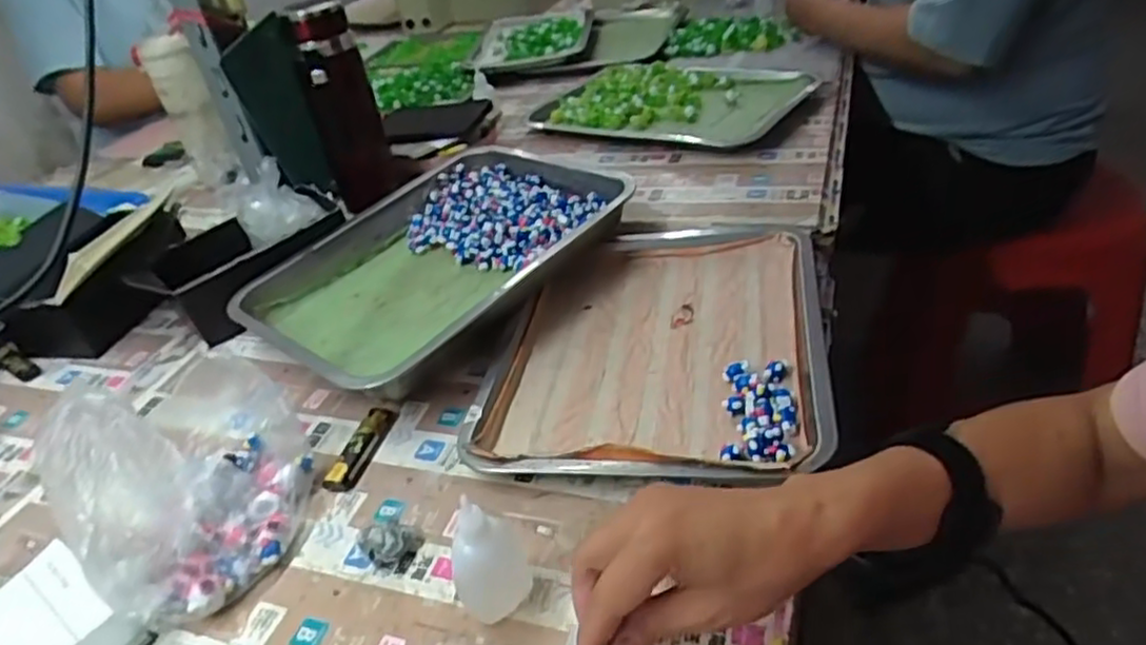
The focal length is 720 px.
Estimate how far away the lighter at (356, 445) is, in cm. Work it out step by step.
Edge pixels: (387, 408), (332, 492)
Real span ≈ 7.8 cm
Apparent span = √((387 - 332)² + (492 - 408)²) = 100 px
Distance from the camera = focal length × real span / apparent span = 720 × 7.8 / 100 = 56.2 cm
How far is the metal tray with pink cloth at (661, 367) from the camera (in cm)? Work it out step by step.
Edge pixels: (457, 441), (838, 439)
Real span ≈ 31.4 cm
Apparent span = √((838 - 457)² + (441 - 439)²) = 381 px
Distance from the camera = focal length × real span / apparent span = 720 × 31.4 / 381 = 59.3 cm
